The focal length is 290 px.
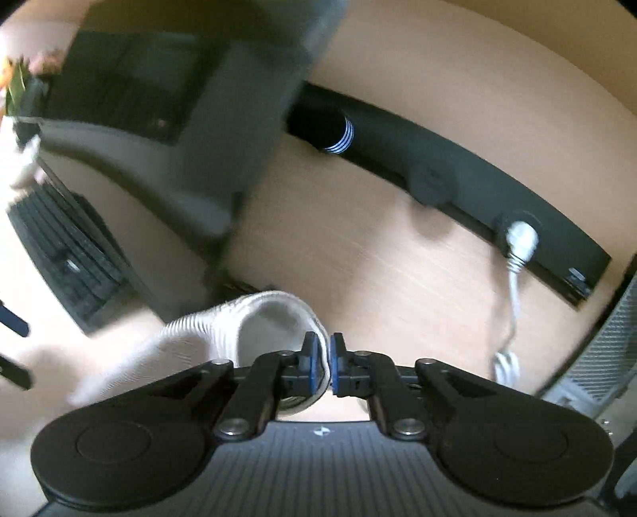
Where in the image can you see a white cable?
(514, 302)

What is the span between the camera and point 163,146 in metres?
0.22

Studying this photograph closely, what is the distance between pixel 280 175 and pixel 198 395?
1.218 ft

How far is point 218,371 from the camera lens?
0.268 ft

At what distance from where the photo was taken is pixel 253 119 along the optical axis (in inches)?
7.46

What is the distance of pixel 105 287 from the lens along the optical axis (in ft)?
1.07

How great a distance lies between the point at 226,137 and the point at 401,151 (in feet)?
0.64

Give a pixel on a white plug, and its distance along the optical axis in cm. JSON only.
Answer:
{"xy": [520, 241], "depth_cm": 24.0}

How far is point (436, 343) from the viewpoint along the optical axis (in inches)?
14.61

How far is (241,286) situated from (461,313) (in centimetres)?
32.3

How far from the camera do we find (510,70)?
230mm

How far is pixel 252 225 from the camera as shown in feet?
1.44

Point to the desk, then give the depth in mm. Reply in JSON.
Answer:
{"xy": [378, 259], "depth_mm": 376}

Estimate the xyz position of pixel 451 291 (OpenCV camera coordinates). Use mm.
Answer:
(162, 30, 349)

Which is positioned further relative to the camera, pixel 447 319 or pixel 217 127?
pixel 447 319

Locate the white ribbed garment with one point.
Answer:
(255, 318)

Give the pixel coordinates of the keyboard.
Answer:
(64, 247)

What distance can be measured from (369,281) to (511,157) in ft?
0.78

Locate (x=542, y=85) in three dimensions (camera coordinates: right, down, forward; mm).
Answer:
(250, -207, 219)

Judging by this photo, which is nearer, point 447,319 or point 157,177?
point 157,177

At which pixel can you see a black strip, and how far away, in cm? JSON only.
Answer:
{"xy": [458, 171], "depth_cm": 28.6}

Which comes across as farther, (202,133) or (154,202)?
(154,202)

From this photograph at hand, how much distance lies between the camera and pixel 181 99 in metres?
0.20
